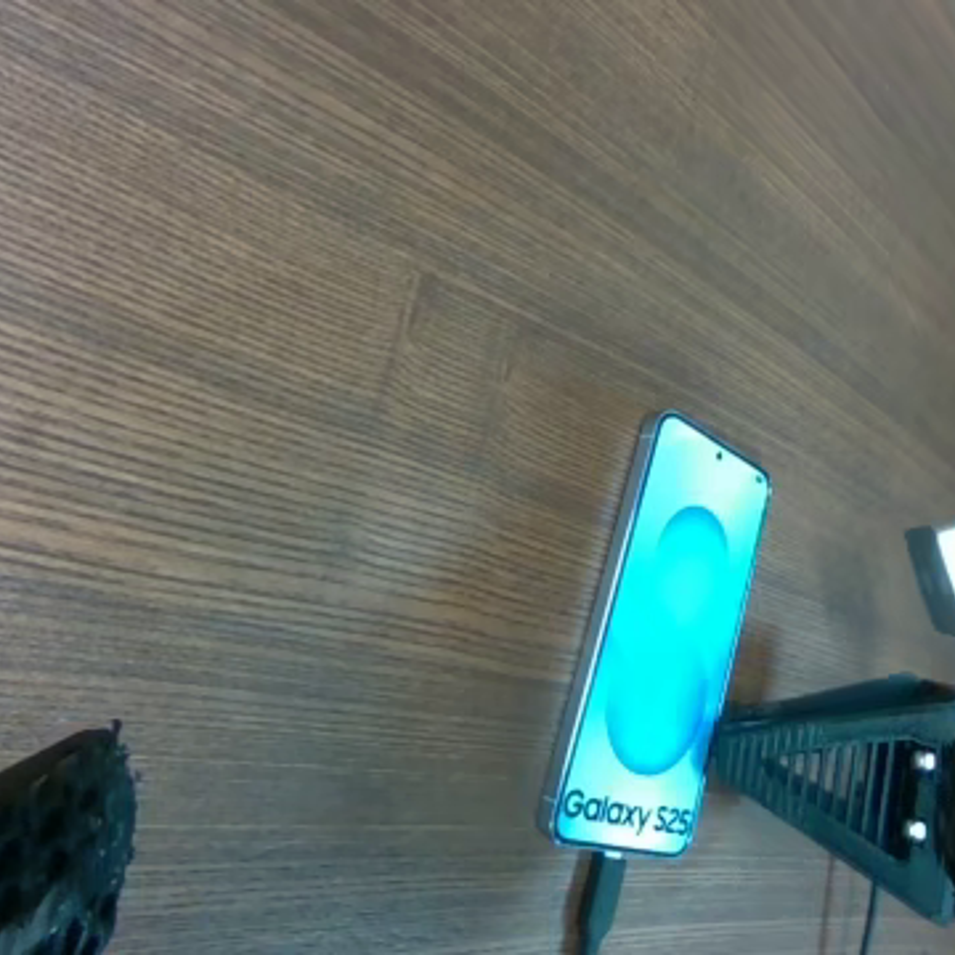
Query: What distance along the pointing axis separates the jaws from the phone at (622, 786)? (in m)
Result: 0.139 metres
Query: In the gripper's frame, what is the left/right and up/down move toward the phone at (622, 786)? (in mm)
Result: right by 24 millimetres, down by 143 millimetres
